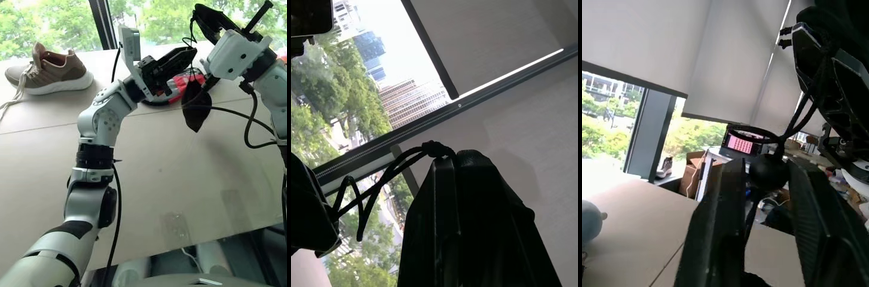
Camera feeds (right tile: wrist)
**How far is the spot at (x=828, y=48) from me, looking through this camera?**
9.2 cm

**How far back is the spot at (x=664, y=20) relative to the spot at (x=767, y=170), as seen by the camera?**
62.4 cm

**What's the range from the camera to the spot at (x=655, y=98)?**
94.8 cm

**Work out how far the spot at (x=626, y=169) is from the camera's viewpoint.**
96.4 cm

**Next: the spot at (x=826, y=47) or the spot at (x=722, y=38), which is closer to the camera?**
the spot at (x=826, y=47)

